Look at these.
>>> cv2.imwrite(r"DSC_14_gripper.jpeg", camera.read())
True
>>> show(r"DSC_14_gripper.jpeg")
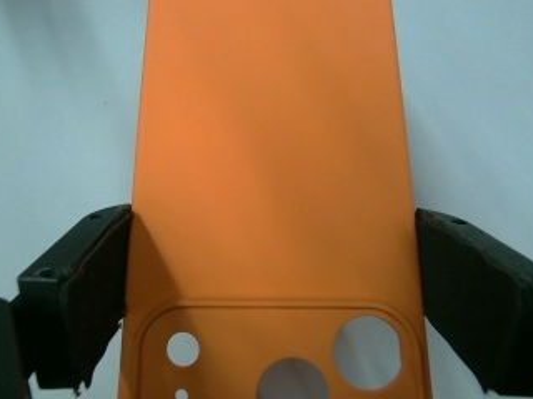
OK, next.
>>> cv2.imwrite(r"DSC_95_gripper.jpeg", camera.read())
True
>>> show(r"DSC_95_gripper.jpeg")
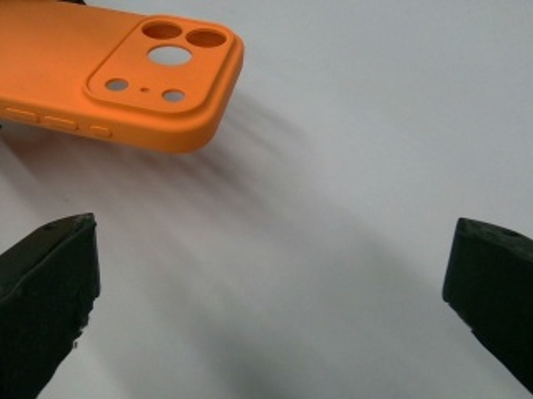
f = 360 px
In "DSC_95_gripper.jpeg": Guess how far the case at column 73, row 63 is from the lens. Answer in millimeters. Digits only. 126
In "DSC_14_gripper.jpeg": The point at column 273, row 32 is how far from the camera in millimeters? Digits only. 97
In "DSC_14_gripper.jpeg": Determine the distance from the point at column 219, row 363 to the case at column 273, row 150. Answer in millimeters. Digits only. 50
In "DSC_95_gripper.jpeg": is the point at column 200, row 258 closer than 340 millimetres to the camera yes
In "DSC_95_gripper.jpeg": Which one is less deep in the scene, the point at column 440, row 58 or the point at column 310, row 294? point at column 310, row 294
